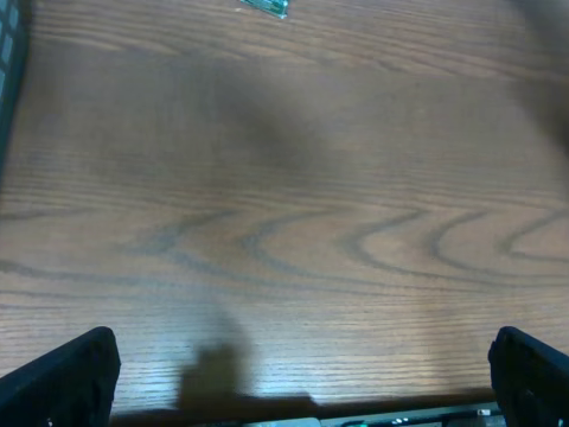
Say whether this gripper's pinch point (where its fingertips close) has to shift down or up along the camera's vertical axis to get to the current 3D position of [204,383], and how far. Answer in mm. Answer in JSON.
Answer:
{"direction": "down", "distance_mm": 131}

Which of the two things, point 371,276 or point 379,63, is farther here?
point 379,63

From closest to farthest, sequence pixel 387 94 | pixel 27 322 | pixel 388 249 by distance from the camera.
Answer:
1. pixel 27 322
2. pixel 388 249
3. pixel 387 94

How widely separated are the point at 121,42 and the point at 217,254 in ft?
0.857

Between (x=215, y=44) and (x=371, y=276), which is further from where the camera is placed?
(x=215, y=44)

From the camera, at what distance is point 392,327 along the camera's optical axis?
1.354ft

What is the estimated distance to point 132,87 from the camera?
42.6 centimetres

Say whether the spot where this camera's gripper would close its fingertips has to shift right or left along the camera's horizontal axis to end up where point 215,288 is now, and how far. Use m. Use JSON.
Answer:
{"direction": "left", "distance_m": 0.073}

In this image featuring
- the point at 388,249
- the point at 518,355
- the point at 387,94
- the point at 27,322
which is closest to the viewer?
the point at 518,355

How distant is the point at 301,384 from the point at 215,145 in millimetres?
268

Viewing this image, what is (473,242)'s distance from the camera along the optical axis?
17.60 inches

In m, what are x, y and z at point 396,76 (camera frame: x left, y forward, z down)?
(-0.141, 0.478, -0.172)

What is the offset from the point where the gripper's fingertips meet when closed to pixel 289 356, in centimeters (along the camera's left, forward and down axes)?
(-0.3, 29.7, 11.2)

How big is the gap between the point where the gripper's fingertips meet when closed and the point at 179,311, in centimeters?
31.6

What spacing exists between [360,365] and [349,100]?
0.993ft

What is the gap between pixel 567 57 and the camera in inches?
20.77

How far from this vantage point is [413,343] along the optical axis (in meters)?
0.412

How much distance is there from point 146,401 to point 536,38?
0.666 m

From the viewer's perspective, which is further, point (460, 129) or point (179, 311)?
point (460, 129)

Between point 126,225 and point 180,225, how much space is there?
2.10 inches

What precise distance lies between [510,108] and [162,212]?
0.455 m

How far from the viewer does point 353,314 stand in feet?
1.344

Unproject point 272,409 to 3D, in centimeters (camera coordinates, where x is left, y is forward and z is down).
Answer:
(1.2, 37.9, 19.4)

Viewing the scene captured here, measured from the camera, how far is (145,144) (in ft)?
1.361

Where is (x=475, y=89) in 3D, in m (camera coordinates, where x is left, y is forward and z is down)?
(-0.251, 0.492, -0.162)

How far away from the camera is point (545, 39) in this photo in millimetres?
528

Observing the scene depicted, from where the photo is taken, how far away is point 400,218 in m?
0.440
